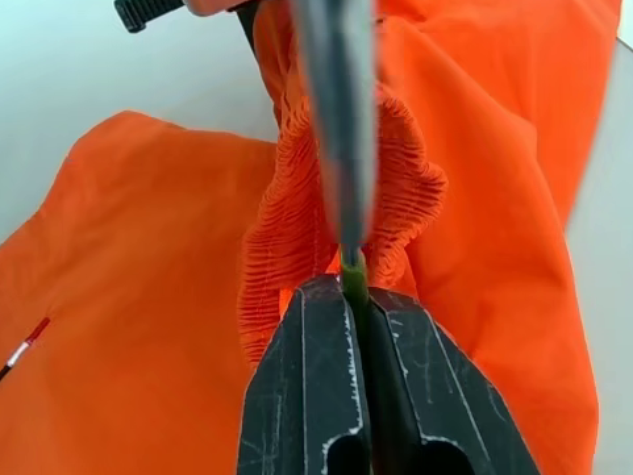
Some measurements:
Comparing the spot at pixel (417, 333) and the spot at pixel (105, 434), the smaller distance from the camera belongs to the spot at pixel (417, 333).
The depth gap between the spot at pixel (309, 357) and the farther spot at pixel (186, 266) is 18 cm.
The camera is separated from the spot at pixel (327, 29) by 7 cm.
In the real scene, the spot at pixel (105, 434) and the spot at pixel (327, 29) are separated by 20 cm, point to point.
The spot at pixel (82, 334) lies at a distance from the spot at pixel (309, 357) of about 20 cm.
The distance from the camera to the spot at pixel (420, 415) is 6 cm.
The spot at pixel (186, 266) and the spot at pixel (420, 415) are 20 cm apart.
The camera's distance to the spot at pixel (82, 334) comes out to 23 cm.
